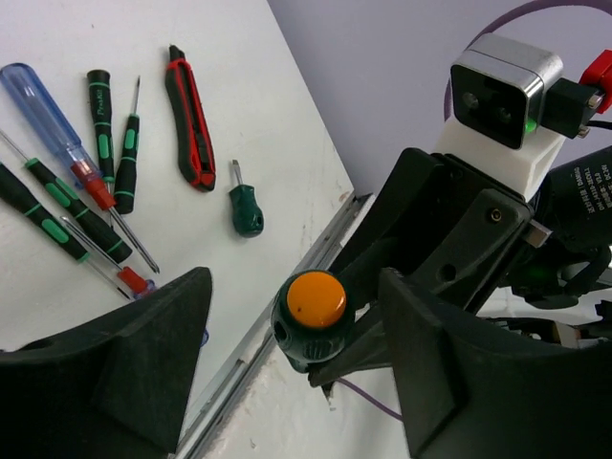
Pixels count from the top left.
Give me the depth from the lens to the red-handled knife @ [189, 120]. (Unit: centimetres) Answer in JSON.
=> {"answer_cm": 39}
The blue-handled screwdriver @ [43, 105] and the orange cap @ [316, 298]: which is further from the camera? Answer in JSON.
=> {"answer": "blue-handled screwdriver"}
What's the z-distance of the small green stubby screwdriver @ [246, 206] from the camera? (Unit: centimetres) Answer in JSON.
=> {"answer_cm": 42}
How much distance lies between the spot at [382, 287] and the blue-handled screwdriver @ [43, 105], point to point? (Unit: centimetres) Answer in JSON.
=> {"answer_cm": 28}
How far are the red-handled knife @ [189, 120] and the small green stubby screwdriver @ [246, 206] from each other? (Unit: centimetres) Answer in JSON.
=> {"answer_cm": 11}
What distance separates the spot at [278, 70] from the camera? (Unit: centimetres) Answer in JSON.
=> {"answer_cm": 58}
